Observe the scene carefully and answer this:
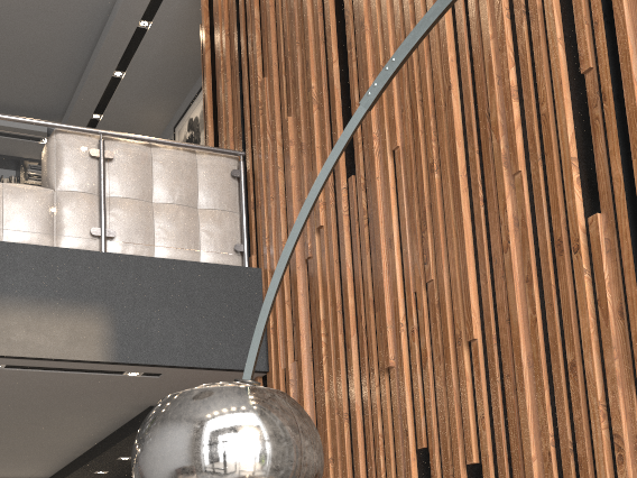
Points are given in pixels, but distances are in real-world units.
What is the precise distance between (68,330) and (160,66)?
386cm

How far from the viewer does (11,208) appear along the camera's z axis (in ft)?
16.9

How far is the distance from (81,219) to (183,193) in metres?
0.63

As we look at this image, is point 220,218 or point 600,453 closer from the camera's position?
point 600,453

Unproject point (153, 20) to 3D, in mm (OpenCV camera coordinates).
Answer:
(-1255, -1613, 7767)

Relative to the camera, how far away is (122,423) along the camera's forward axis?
257 inches

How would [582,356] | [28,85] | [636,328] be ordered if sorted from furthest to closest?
[28,85]
[582,356]
[636,328]

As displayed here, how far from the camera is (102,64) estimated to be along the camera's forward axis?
8258 millimetres

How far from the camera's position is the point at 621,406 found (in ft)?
9.81

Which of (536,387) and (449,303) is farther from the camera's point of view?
(449,303)

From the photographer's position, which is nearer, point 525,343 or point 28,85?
point 525,343

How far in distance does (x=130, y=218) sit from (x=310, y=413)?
4.93ft

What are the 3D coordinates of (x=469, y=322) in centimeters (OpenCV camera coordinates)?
(57, 31, 373)

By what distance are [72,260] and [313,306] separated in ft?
4.21

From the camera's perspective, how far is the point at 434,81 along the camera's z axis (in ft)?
13.8

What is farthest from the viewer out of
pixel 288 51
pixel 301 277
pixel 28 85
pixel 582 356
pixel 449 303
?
pixel 28 85

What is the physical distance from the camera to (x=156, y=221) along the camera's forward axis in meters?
5.51

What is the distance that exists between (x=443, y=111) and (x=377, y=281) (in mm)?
784

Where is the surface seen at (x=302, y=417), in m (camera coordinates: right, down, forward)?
(-0.03, 0.28, 1.54)

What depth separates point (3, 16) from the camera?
26.0ft

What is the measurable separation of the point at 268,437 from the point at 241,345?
394cm

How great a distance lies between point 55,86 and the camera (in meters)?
8.91

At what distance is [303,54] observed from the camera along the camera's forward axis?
5.44 meters
